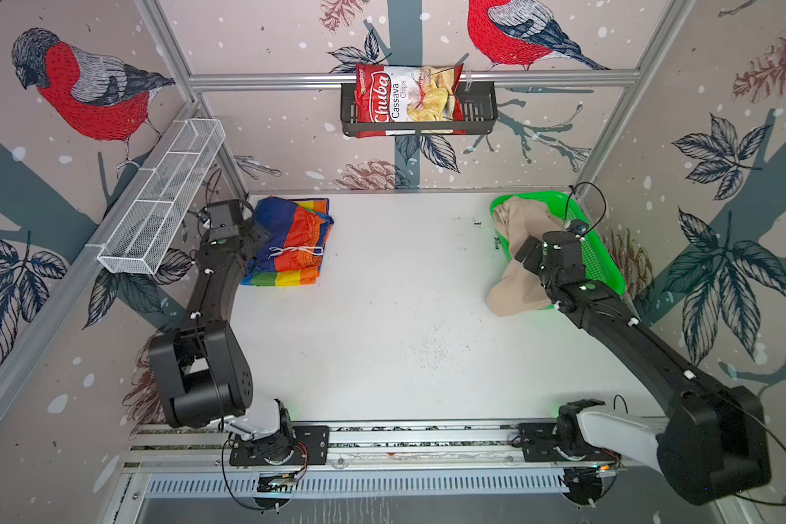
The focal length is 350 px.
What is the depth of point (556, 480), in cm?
70.6
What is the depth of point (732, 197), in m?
0.70
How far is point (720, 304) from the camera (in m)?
0.74
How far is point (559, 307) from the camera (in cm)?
61.1
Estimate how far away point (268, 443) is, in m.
0.68
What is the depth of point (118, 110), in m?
0.75
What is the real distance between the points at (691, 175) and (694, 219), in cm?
9.9
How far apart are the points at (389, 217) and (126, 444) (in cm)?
84.0
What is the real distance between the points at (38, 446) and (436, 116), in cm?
100.2
